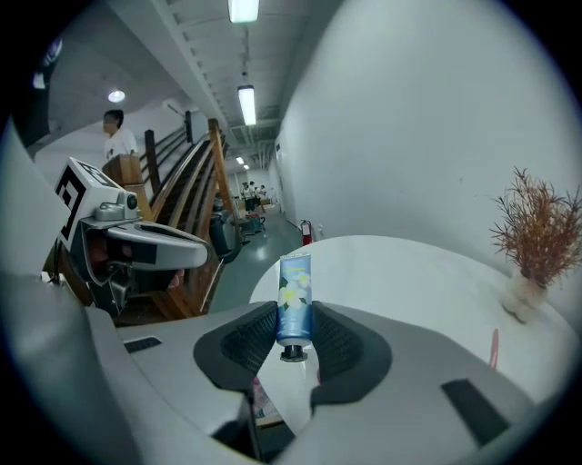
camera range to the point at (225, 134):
273.6 cm
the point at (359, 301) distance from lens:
24.1 cm
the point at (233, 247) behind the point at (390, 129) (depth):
168.3 cm
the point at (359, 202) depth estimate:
81.5 cm
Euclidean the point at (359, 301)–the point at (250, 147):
485.5 cm
